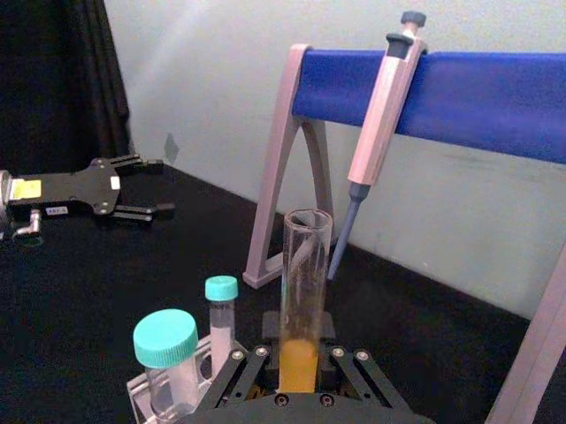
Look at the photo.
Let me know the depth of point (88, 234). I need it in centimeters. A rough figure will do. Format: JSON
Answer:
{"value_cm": 54}
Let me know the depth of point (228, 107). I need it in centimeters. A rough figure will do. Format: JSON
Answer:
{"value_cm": 64}
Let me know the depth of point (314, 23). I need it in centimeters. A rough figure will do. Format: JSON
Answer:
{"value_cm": 46}
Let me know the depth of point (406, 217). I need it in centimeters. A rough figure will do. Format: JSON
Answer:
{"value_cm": 45}
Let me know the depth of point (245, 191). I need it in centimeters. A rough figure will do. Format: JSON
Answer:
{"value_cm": 68}
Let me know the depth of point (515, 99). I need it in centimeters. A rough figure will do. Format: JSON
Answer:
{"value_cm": 24}
